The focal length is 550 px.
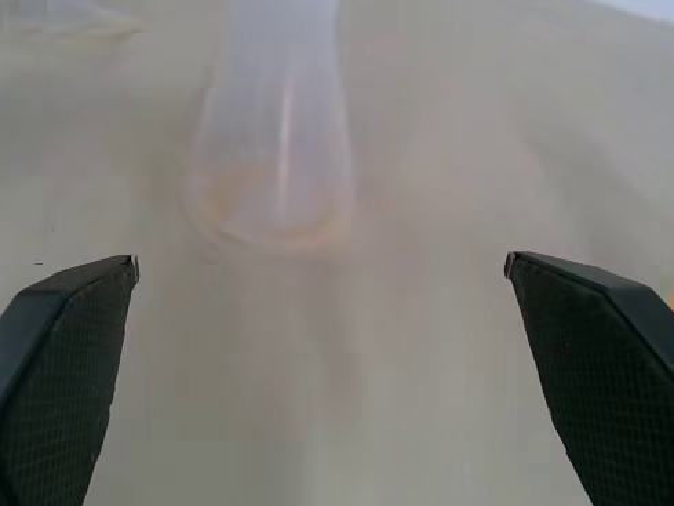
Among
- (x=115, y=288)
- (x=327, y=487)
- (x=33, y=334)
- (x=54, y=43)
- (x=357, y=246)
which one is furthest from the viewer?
(x=54, y=43)

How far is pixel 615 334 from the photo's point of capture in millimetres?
72

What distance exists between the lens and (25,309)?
0.068 metres

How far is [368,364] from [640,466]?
0.490ft

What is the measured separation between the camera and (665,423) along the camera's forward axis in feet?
0.212

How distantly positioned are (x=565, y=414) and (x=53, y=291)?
0.252 ft

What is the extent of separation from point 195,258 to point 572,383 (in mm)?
190

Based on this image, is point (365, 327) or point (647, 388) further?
point (365, 327)

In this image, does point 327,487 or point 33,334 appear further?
point 327,487

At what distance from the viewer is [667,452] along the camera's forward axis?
64 mm

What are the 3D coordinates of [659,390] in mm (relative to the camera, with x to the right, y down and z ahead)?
(37, 16, 66)

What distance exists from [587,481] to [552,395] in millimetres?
14

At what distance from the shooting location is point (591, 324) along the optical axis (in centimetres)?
7.7

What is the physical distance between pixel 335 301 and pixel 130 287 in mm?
145

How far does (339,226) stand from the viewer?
26.5cm

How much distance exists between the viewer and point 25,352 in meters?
0.061

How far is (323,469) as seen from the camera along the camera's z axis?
0.596ft

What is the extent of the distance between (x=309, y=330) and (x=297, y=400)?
1.34 inches

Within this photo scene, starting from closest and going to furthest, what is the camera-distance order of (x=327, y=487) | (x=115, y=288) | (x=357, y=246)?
1. (x=115, y=288)
2. (x=327, y=487)
3. (x=357, y=246)

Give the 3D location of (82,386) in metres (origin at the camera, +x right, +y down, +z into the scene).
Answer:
(-0.035, 0.019, 0.073)

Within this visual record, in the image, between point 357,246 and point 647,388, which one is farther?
point 357,246

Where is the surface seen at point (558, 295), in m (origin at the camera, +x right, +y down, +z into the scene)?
(0.034, 0.007, 0.087)

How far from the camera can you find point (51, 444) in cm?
6.5
